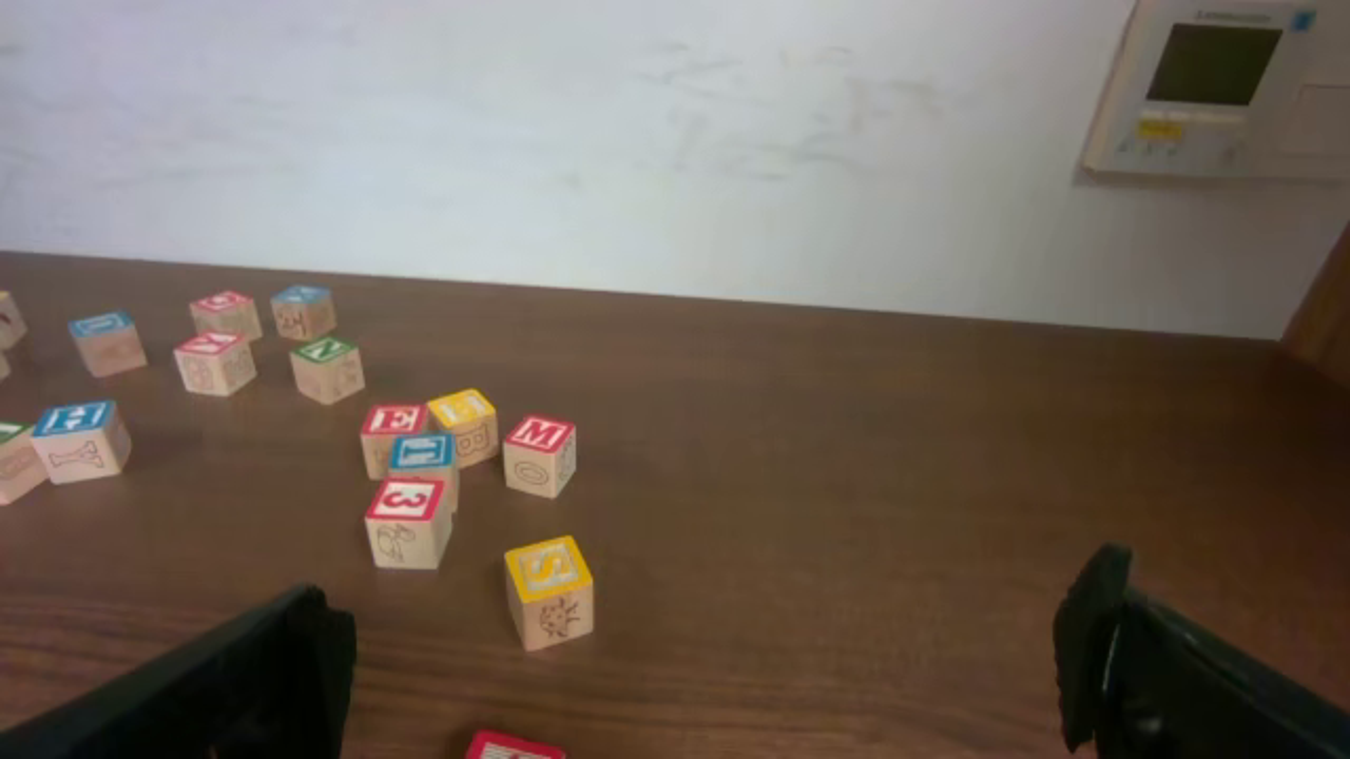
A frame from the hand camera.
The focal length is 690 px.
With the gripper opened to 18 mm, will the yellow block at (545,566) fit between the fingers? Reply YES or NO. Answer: NO
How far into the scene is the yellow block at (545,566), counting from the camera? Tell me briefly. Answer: Estimated at 290 mm.
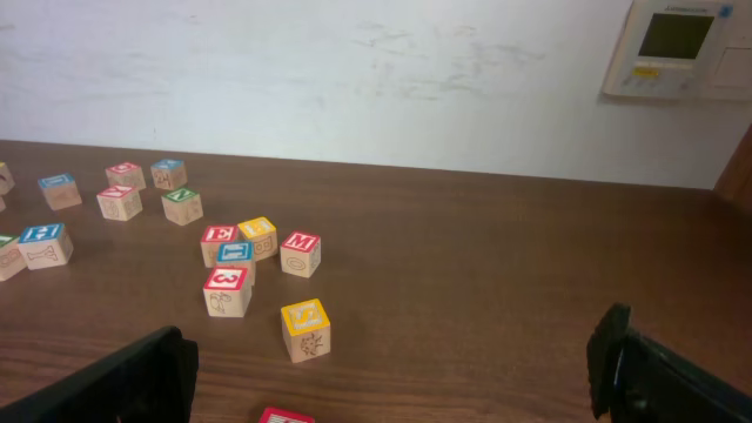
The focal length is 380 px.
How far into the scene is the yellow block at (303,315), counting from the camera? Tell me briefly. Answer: Estimated at 290 mm.
